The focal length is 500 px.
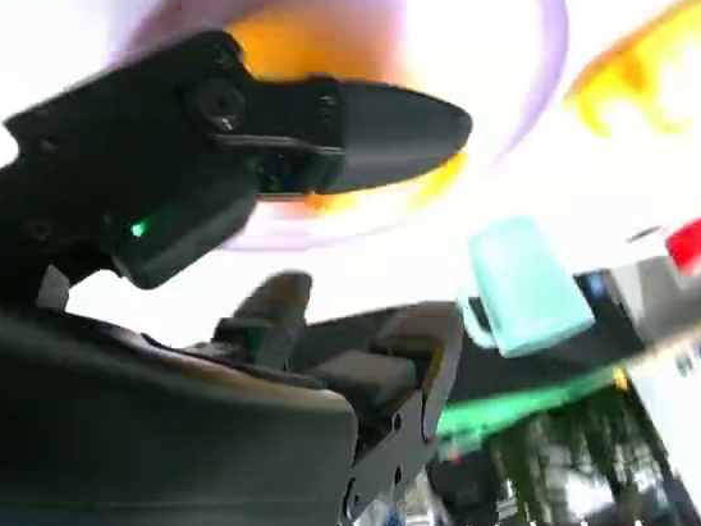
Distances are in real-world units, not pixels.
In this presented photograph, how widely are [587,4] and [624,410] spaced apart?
408.7 cm

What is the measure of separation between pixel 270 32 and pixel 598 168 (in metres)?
0.285

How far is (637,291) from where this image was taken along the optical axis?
194.0 cm

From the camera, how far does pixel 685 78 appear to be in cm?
23.1

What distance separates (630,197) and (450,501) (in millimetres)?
3482

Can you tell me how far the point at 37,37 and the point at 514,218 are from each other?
340 mm

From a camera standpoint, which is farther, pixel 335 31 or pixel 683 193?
pixel 683 193

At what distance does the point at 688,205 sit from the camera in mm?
511

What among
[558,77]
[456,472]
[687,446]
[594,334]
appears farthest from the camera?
[456,472]

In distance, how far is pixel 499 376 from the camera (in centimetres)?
88.3

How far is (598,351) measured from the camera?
952mm

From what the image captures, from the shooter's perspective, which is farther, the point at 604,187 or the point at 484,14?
the point at 604,187

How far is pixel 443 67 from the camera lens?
21.1cm

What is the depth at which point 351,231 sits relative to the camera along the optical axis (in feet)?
0.955

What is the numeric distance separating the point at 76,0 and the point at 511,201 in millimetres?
305

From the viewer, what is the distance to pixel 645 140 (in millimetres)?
351

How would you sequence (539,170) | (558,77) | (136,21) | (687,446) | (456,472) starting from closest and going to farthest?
(136,21) < (558,77) < (539,170) < (687,446) < (456,472)

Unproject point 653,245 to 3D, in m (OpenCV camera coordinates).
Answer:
(0.375, -0.022, 0.607)

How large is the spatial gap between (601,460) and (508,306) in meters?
3.982

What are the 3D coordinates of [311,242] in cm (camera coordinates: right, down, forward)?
(-2.2, -1.2, 29.1)

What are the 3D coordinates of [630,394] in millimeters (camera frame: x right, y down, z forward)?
(2074, 980, 3605)

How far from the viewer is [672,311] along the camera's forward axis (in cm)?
181.4

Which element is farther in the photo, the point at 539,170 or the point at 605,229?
the point at 605,229
